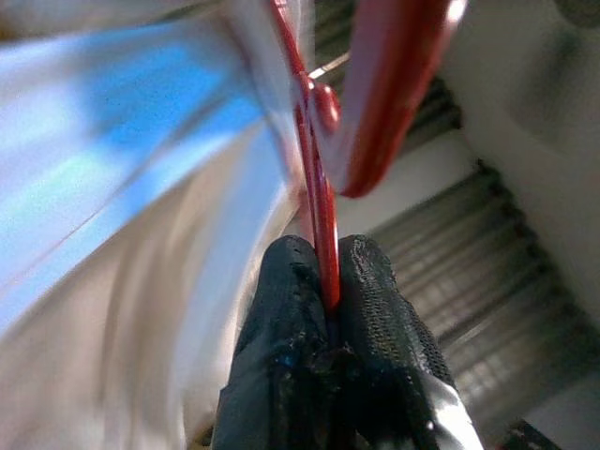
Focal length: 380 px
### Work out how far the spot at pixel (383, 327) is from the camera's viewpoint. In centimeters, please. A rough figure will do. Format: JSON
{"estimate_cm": 6}

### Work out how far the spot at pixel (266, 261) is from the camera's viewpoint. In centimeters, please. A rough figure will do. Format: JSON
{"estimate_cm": 8}

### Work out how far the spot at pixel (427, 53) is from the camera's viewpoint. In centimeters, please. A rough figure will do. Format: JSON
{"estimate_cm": 5}

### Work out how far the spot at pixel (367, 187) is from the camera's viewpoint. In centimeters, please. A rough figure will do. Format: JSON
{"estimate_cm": 6}

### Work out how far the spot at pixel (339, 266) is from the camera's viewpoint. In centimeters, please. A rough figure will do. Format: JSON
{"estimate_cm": 8}

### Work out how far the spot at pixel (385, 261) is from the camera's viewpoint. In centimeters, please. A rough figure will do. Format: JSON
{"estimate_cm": 8}

